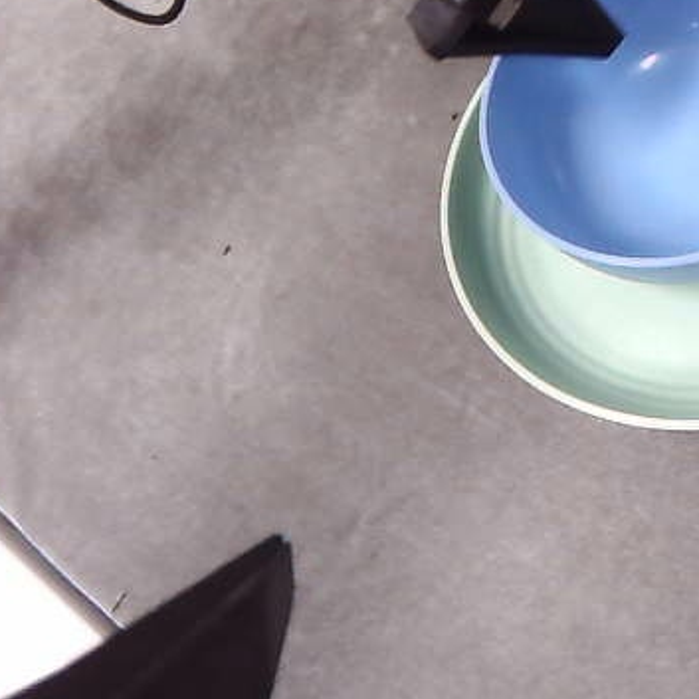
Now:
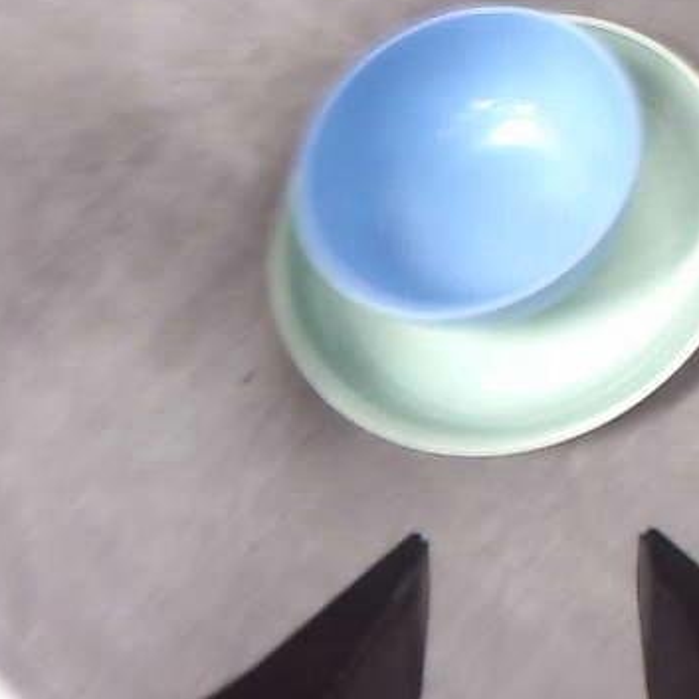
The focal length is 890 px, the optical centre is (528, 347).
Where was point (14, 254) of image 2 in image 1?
[24, 172]
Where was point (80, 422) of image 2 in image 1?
[82, 308]
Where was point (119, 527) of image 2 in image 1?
[118, 395]
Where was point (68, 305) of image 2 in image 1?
[70, 209]
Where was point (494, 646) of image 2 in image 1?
[459, 458]
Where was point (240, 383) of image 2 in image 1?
[223, 255]
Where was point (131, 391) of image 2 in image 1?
[127, 275]
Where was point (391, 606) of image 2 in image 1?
on the gripper
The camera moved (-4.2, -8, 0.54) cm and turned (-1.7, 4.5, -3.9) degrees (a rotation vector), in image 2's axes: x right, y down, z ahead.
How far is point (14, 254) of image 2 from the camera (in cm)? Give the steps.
In image 1: (24, 172)
Lens distortion: small
Corrected for the turn = (24, 172) rotated by (1.7, -4.5, 3.9) degrees = (-62, 97)
Disparity in y = 97 − 254 = -157 px
Pixels from centre = 97 − 347 = -250 px
Depth = (focal length × move down − pixels from centre × move ahead) ÷ disparity = (890 × (-8) − (-250) × 0.54) ÷ (-157) = (-7120 − (-135)) ÷ (-157) = -6985 ÷ (-157) = 44.5 cm
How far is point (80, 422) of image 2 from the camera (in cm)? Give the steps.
In image 1: (82, 308)
Lens distortion: small
Corrected for the turn = (82, 308) rotated by (1.7, -4.5, 3.9) degrees = (-5, 245)
Disparity in y = 245 − 422 = -177 px
Pixels from centre = 245 − 347 = -102 px
Depth = (focal length × move down − pixels from centre × move ahead) ÷ disparity = (890 × (-8) − (-102) × 0.54) ÷ (-177) = (-7120 − (-55.08)) ÷ (-177) = -7064.92 ÷ (-177) = 39.9 cm
